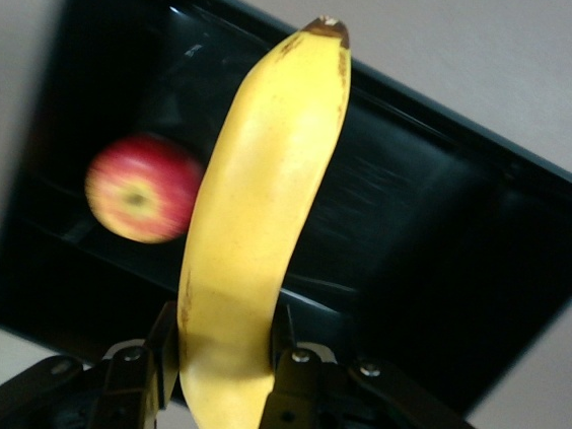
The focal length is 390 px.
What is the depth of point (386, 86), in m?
0.22
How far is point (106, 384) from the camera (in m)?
0.10
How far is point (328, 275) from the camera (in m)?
0.33
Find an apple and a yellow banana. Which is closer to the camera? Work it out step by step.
Apple: pixel (141, 203), depth ≈ 25.6 cm
Yellow banana: pixel (258, 197), depth ≈ 12.1 cm
Comparison: 12.1 < 25.6
Answer: yellow banana
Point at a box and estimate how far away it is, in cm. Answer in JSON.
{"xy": [429, 206], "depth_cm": 30.8}
